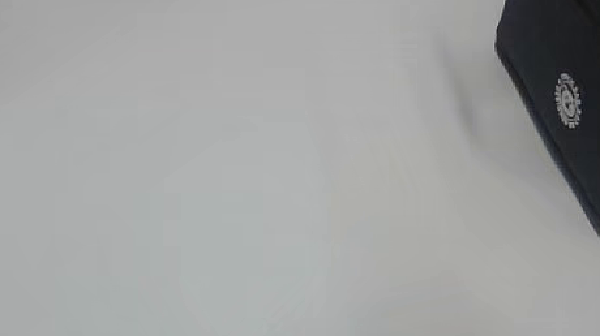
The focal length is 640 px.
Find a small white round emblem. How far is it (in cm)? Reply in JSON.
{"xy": [569, 97], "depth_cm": 41.8}
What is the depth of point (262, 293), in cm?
40.1
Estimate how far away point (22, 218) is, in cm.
43.9
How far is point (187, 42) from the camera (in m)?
0.552
